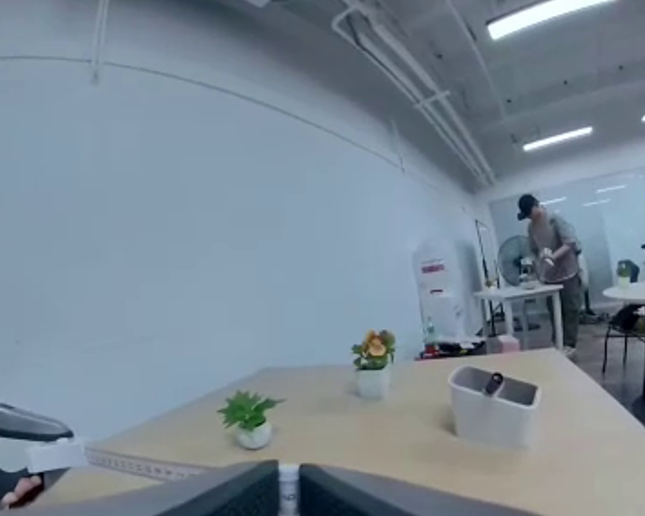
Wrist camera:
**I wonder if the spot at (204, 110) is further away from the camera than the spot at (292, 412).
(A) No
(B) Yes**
(B) Yes

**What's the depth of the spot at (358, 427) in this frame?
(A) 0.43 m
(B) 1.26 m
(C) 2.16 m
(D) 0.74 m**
(A) 0.43 m

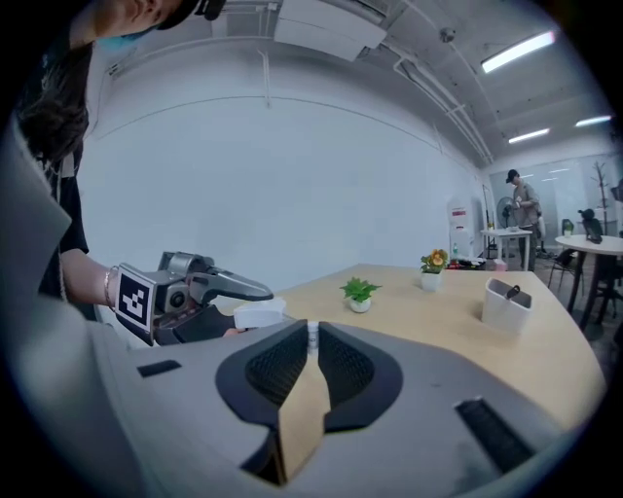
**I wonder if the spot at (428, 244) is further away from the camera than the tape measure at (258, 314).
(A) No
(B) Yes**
(B) Yes

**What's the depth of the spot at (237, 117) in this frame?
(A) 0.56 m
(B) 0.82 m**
(B) 0.82 m

